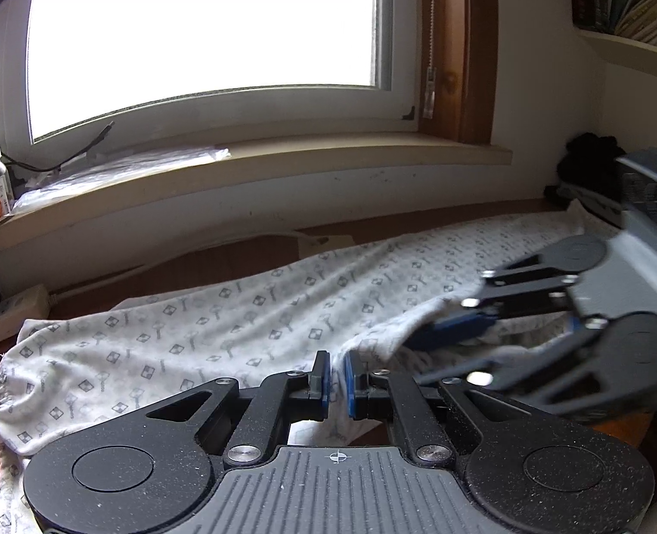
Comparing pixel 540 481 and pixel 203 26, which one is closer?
pixel 540 481

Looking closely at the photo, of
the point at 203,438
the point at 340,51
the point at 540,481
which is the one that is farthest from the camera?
the point at 340,51

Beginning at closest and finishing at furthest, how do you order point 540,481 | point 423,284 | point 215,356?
point 540,481 < point 215,356 < point 423,284

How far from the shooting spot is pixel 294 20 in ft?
1.25

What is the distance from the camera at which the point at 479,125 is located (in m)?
0.44

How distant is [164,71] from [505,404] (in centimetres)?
49.8

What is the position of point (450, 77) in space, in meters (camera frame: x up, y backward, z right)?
(0.299, -0.413, 0.187)

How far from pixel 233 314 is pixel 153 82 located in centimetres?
35.3

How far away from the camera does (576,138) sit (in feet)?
1.86

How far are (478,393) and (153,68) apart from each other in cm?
49.5

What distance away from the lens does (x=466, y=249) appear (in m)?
0.34

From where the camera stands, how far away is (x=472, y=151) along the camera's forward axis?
16.60 inches

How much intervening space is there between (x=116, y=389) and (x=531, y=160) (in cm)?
74.3

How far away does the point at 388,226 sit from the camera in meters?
0.43

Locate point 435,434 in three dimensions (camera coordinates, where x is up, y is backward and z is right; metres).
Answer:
(-0.038, -0.063, 0.024)

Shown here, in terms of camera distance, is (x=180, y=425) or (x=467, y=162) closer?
(x=180, y=425)

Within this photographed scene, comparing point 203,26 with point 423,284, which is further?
point 203,26

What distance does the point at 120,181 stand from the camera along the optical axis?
0.26 m

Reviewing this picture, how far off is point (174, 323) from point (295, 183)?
227 mm

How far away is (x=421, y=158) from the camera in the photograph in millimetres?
394

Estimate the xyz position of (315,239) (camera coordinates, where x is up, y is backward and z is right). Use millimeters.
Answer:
(32, -381, -16)

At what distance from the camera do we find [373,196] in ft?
1.44

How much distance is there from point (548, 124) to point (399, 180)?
0.42 m
